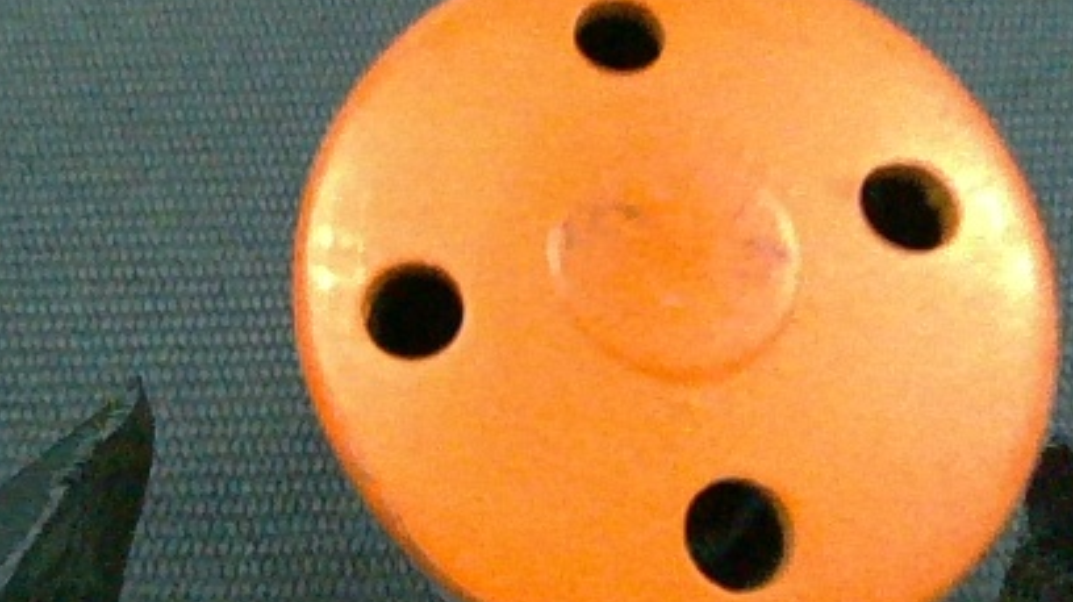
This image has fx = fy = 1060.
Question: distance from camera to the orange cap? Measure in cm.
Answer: about 6.9 centimetres

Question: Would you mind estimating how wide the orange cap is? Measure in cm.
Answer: about 5.4 centimetres

